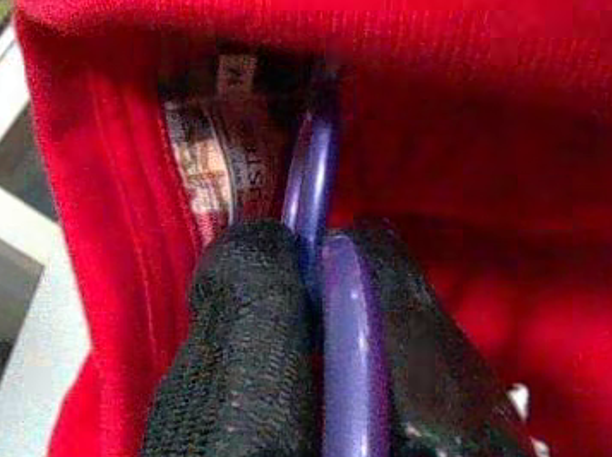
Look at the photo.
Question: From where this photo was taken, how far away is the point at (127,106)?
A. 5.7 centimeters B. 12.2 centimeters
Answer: B

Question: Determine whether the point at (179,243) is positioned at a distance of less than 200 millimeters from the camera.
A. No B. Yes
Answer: B

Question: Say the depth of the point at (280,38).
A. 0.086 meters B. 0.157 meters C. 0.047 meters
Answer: A

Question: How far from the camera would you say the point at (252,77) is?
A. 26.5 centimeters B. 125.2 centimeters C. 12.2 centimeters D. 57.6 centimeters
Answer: C

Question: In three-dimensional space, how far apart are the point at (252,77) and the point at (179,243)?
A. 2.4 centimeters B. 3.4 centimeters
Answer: B

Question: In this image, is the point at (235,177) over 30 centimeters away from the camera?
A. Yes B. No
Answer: B

